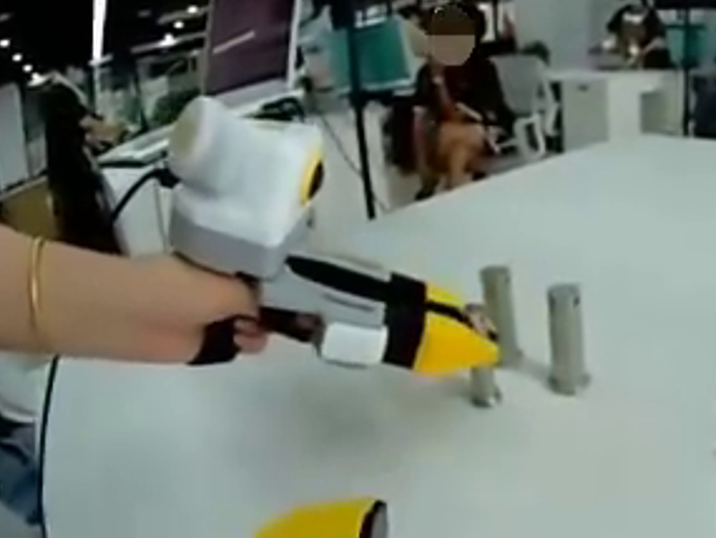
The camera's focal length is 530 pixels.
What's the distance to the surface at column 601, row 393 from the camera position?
11.0 in.

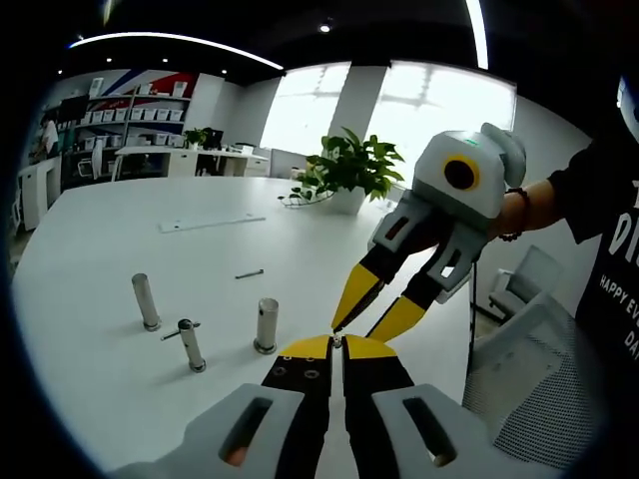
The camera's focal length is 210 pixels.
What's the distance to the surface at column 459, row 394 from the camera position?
7.2 in.

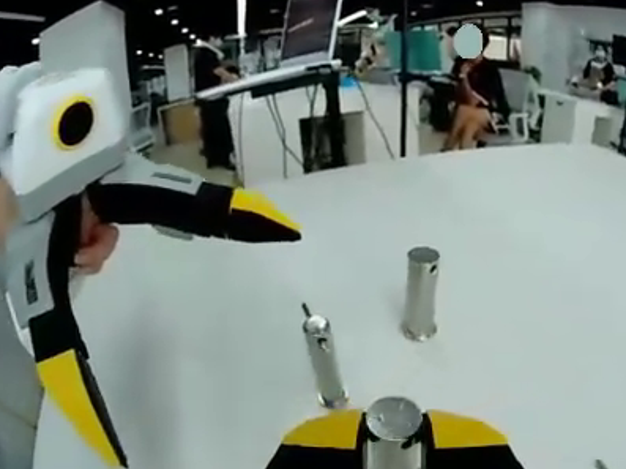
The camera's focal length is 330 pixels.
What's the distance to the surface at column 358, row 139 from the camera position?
81.6 in.

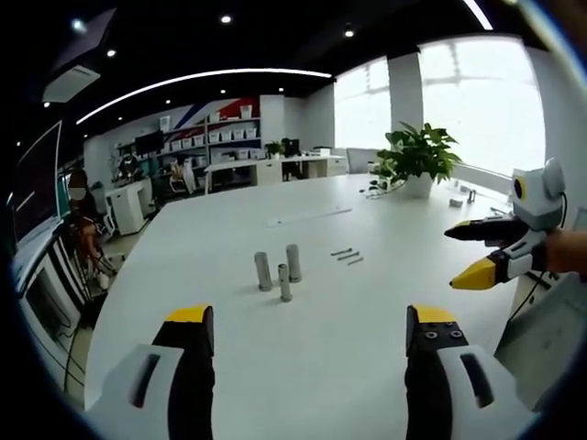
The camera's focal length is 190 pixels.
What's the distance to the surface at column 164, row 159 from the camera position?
154.1 in.

